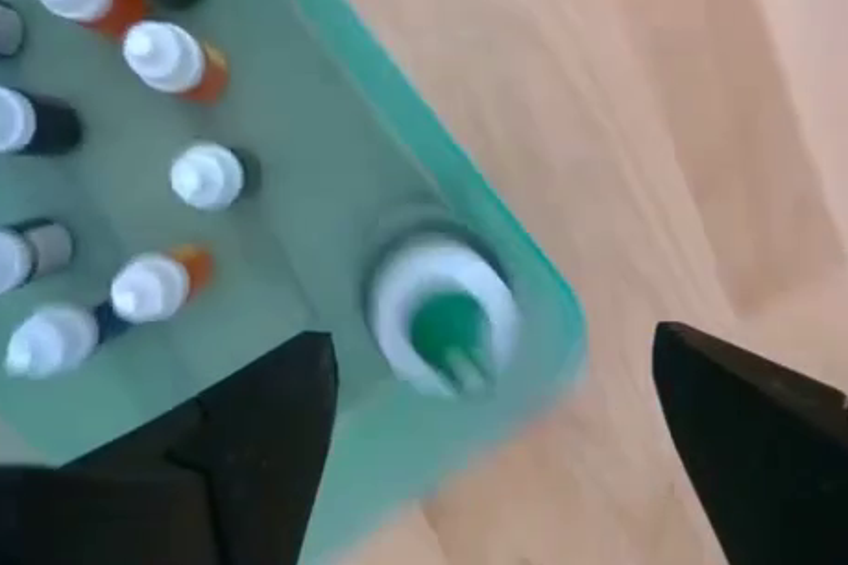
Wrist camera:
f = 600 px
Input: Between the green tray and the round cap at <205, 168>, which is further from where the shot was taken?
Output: green tray
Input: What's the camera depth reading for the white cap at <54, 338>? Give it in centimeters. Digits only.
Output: 16.8
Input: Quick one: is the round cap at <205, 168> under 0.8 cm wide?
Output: No
